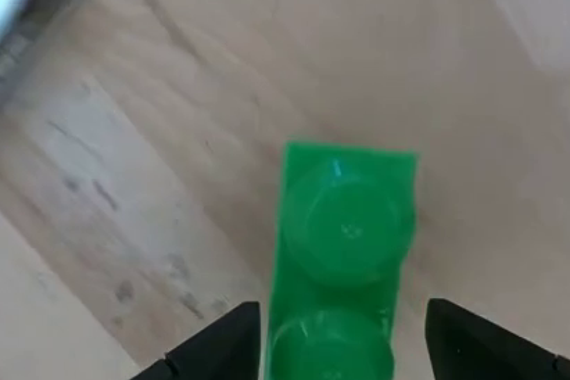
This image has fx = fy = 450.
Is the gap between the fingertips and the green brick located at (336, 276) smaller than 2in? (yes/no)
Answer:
Yes.
